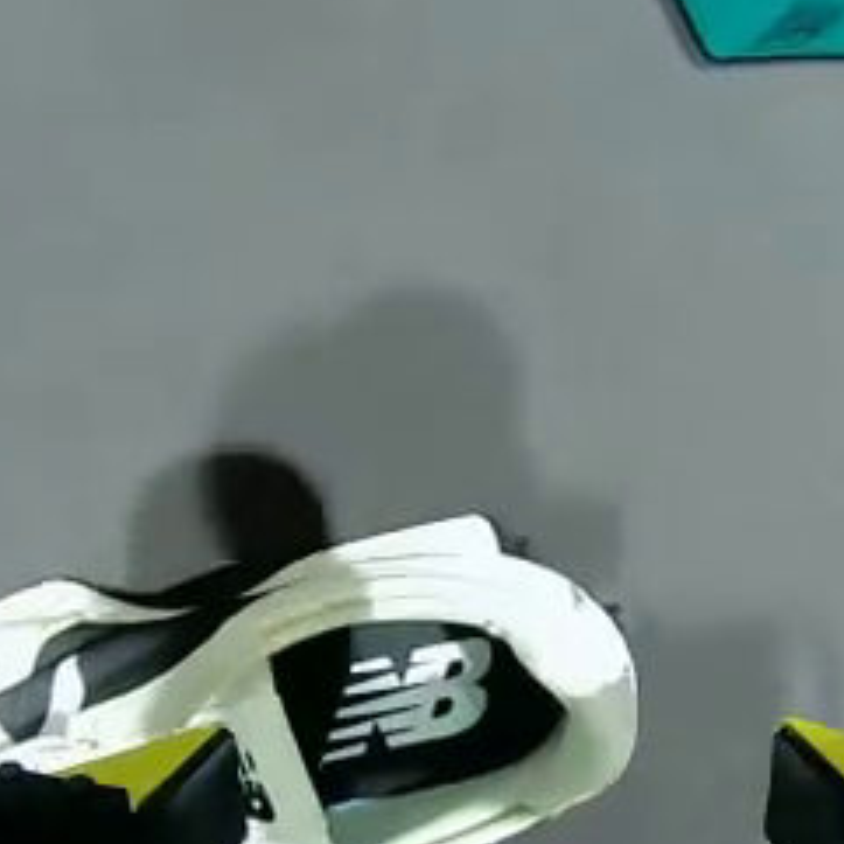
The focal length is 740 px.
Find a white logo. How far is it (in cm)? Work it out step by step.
Position in the image: (425, 705)
Edges: (337, 713), (481, 682)
Size in pixels = √((481 - 337)² + (713 - 682)²) = 147 px
Real size ≈ 4.6 cm
Distance from the camera = focal length · real size / size in pixels = 740 · 4.6 / 147 = 23.2 cm
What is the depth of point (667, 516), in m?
0.288
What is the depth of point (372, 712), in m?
0.217
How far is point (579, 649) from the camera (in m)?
0.167
